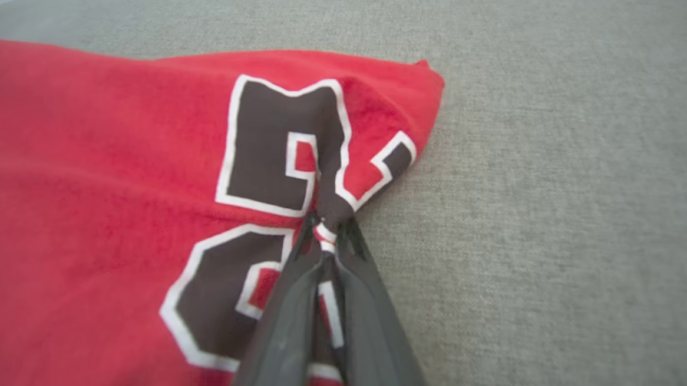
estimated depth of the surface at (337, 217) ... 8 centimetres
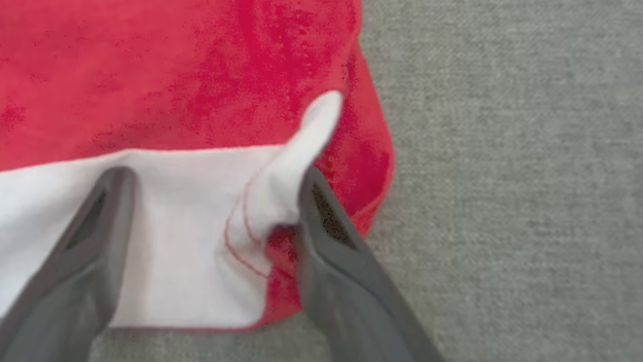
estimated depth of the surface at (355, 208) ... 11 centimetres
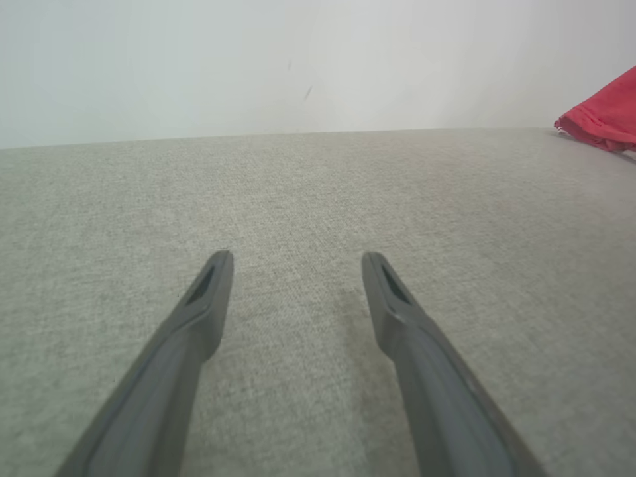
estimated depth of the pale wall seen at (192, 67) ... 37 centimetres
